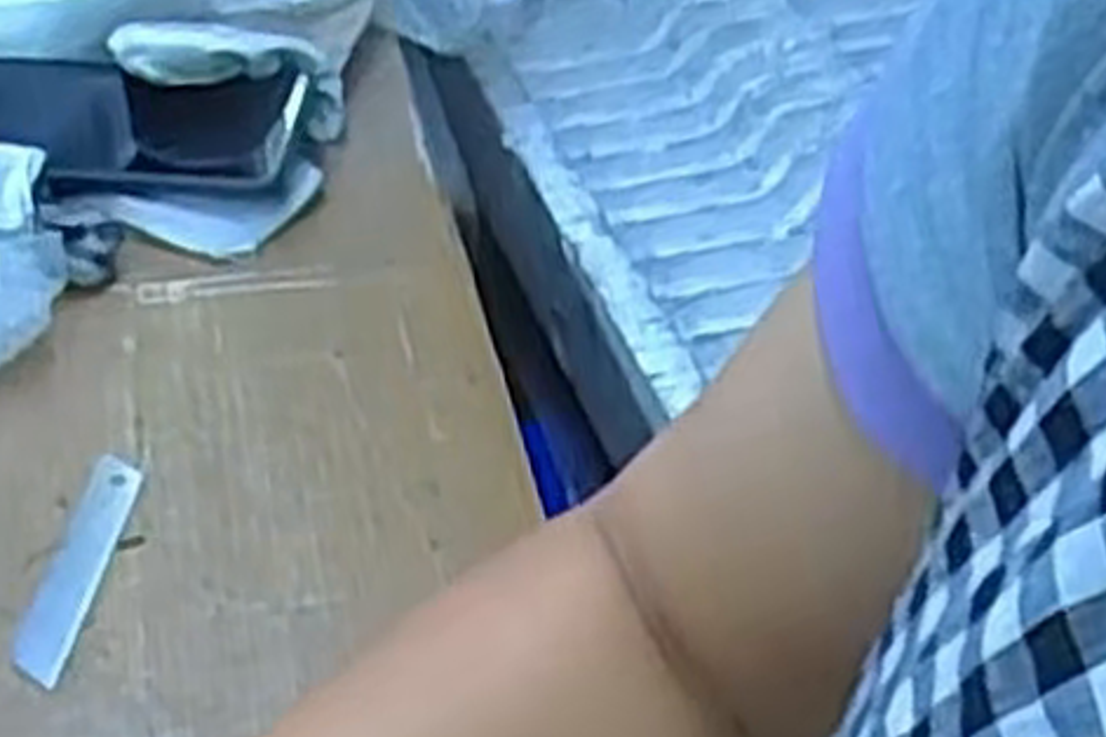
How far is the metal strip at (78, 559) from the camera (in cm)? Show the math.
Opposite edges: (126, 460), (28, 681)
Actual size ≈ 7.8 cm
Apparent size = sqrt((126 - 28)^2 + (681 - 460)^2) = 242 px
Focal length ≈ 1790 px
Depth = focal length * actual size / apparent size = 1790 * 7.8 / 242 = 57.7 cm
